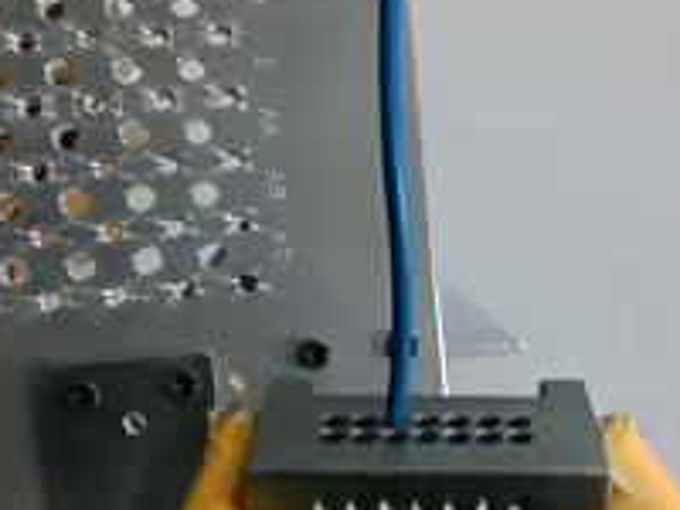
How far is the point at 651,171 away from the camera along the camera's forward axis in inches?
14.95

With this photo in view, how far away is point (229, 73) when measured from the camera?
33.6 cm

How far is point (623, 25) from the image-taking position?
37.9 centimetres

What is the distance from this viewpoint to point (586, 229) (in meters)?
0.376

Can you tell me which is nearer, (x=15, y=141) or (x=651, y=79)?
(x=15, y=141)

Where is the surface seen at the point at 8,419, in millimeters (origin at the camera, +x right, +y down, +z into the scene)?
(-102, 51, 322)

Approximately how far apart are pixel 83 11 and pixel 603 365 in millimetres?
218

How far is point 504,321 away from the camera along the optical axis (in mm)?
370

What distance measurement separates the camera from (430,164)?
0.367 meters

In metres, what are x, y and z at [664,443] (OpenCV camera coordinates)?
(0.124, 0.072, 0.380)

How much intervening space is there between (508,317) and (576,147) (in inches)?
2.68

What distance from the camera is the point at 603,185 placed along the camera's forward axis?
0.377 meters

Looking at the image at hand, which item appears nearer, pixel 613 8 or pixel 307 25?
pixel 307 25

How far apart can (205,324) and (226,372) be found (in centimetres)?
1.7

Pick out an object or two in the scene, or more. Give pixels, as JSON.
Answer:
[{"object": "connector", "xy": [426, 457]}, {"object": "blue cable", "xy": [396, 124]}]

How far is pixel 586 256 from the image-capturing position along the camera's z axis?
0.376 metres

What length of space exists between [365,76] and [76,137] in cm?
9.4
